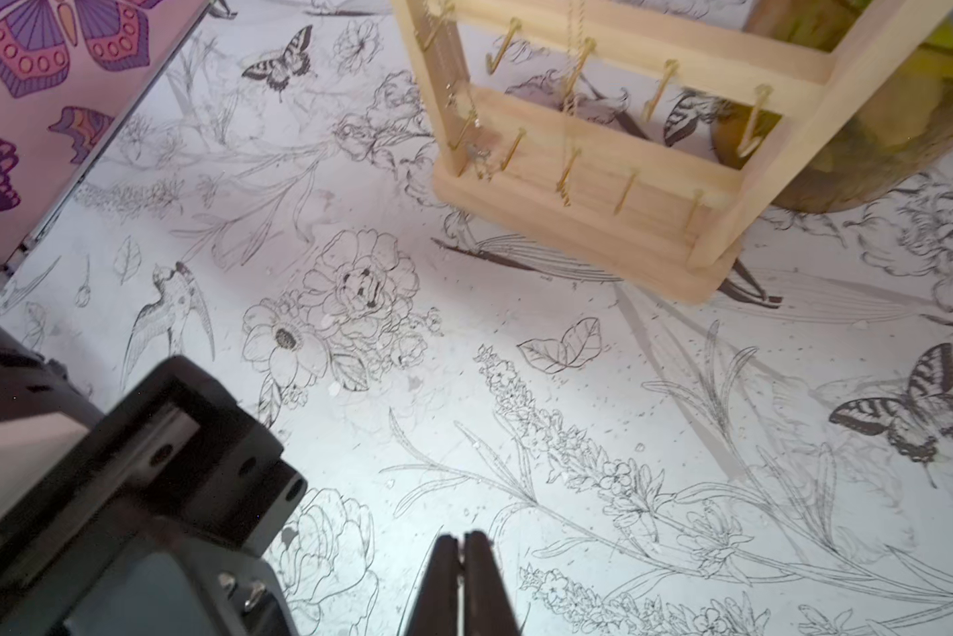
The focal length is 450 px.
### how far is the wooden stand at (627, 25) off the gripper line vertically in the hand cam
up 4.0 inches

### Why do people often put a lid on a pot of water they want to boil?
The lid keeps heat in, so the water boils sooner.

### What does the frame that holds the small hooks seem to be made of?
It seems to be made of light-coloured wood.

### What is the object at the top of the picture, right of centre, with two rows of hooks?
It is a small rack with hooks for hanging things such as jewellery.

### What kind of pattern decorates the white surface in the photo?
It is decorated with line drawings of flowers, leaves, birds and butterflies.

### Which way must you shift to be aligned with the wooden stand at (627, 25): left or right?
right

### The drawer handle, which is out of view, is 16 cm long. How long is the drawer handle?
16 cm

